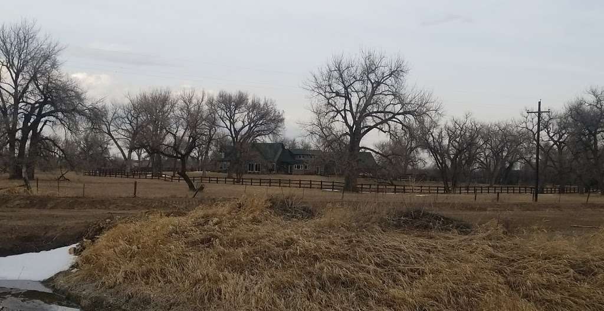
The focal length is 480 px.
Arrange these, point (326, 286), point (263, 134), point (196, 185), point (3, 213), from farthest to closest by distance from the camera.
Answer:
point (263, 134) > point (196, 185) > point (3, 213) > point (326, 286)

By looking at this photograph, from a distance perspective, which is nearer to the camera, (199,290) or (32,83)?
(199,290)

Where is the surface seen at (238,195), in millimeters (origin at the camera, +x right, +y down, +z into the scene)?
(-3795, 2396, 28375)

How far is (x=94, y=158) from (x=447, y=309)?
4921 cm

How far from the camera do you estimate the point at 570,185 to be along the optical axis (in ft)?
244

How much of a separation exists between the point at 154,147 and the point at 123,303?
95.1ft

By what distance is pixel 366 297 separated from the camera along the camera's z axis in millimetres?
7859

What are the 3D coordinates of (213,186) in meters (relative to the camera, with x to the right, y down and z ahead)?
(-7.93, 2.78, 43.03)

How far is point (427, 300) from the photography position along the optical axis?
24.8 ft

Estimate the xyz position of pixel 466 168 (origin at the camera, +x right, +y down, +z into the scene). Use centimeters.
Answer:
(2472, 199, 7175)

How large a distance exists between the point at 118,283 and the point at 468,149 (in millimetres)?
59545

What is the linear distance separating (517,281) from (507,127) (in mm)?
77042

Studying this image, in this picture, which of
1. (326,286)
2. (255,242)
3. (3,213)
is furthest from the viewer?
(3,213)

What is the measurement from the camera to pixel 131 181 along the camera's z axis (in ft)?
162

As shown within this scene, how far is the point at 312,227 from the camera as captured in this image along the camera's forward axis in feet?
34.8

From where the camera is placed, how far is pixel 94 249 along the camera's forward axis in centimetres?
1070

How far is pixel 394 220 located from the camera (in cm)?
1174

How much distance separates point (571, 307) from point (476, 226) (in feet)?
14.0

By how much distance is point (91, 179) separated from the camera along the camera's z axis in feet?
170

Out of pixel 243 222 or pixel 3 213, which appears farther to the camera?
pixel 3 213

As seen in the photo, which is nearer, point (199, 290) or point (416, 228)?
point (199, 290)

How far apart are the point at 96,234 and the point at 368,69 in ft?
120

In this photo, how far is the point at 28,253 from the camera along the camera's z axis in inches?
461
